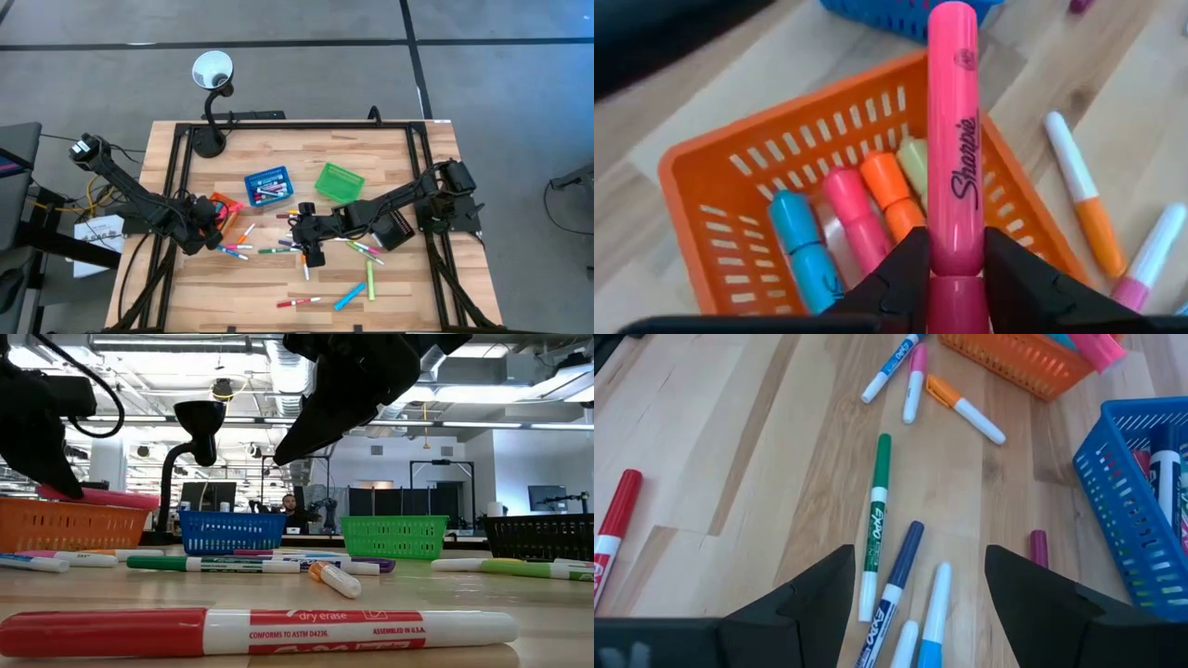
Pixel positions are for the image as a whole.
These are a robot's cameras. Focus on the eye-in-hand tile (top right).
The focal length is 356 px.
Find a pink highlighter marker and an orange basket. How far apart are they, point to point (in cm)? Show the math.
Pink highlighter marker: pixel (954, 126), depth ≈ 10.4 cm
Orange basket: pixel (714, 175), depth ≈ 13.6 cm
Difference in the image plane ≈ 9.0 cm
Depth difference = 13.6 - 10.4 = 3.2 cm
Total distance = √(difference in the image plane² + depth difference²) = √(9.0² + 3.2²) = 9.6 cm
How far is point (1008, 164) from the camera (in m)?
0.139
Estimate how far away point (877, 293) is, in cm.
6.6
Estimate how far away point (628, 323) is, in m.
0.157
